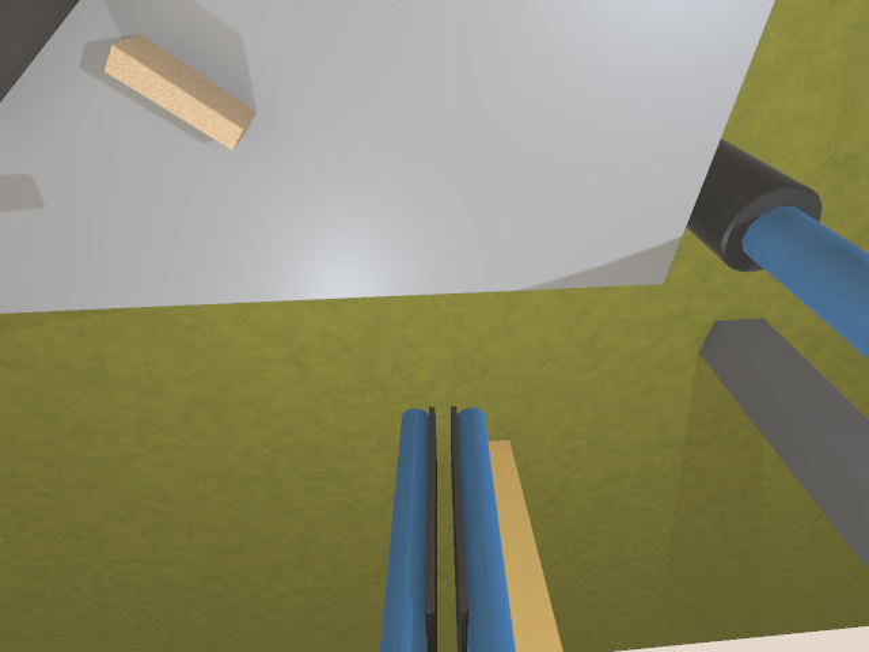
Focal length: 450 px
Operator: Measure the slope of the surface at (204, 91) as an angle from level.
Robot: 90°
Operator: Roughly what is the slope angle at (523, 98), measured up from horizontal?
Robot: 0°
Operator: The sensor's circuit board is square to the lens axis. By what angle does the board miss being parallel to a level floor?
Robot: 40°
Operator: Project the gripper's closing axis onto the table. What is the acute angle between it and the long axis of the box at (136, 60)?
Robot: 40°
